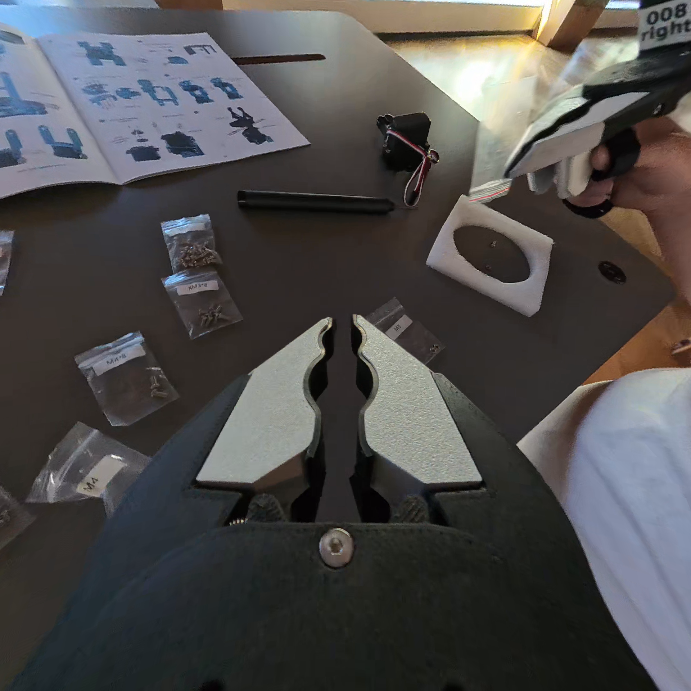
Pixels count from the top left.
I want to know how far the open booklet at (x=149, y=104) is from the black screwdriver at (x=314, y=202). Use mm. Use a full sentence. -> The Euclidean distance from the open booklet at (x=149, y=104) to the black screwdriver at (x=314, y=202) measures 233 mm.
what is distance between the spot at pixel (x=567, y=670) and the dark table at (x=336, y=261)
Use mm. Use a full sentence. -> The real-world distance between the spot at pixel (x=567, y=670) and the dark table at (x=336, y=261) is approximately 269 mm.
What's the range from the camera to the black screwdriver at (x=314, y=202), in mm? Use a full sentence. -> The z-distance from the camera to the black screwdriver at (x=314, y=202) is 290 mm.
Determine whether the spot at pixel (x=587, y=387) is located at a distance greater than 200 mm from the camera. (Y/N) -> Y
